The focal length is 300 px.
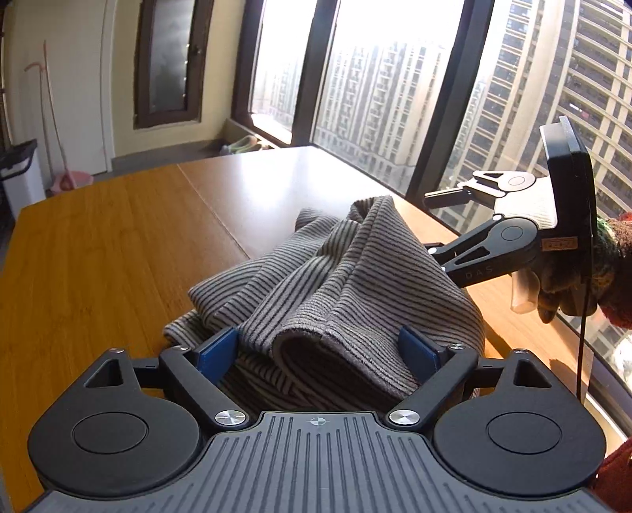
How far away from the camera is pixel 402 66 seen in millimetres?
892

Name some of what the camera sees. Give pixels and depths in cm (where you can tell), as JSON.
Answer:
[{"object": "fuzzy brown glove", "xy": [569, 284]}, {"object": "striped cloth", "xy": [336, 284]}, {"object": "windows", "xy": [379, 91]}, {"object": "big wooden table", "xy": [99, 245], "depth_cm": 23.6}]

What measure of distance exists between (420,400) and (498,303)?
0.284m

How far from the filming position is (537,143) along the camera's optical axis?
0.619 m

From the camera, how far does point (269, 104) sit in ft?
5.446

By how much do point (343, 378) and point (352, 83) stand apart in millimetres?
1301

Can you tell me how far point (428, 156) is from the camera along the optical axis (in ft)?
2.918

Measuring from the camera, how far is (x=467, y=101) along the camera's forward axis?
741 millimetres

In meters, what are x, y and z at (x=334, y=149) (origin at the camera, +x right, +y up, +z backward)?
(0.101, 0.527, -1.344)

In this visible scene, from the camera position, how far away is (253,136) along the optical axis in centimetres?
156.0

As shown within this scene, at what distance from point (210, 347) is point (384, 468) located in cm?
8.4

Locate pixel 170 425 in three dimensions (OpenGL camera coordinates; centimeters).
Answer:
(-3.2, -3.7, -5.2)

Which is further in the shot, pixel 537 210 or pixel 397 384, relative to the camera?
pixel 537 210

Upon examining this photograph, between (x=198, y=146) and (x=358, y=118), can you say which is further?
(x=198, y=146)

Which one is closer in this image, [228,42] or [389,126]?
[389,126]

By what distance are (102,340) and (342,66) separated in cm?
136.2

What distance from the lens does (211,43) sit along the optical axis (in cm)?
140.5

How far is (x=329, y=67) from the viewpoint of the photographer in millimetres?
1173
